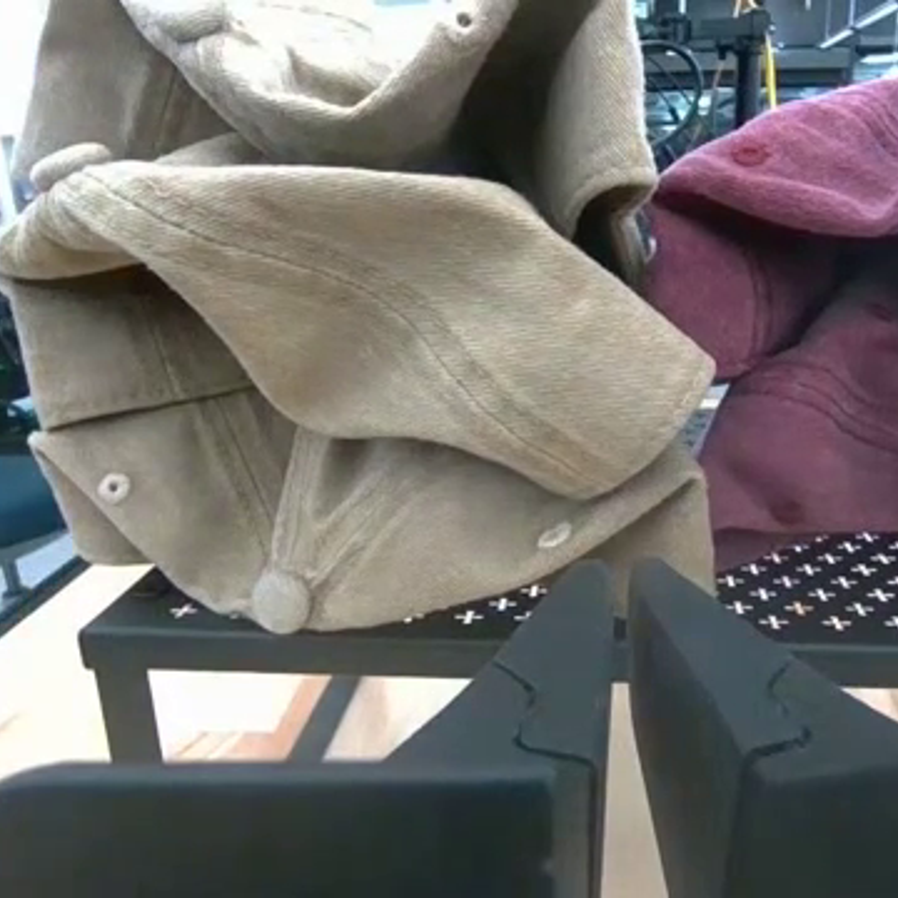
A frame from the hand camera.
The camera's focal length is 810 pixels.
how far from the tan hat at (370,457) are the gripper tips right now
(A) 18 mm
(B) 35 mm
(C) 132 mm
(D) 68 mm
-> (C)
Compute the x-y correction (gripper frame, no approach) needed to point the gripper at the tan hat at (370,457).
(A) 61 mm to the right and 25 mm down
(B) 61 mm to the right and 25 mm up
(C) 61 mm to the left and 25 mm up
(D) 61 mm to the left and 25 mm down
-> (D)
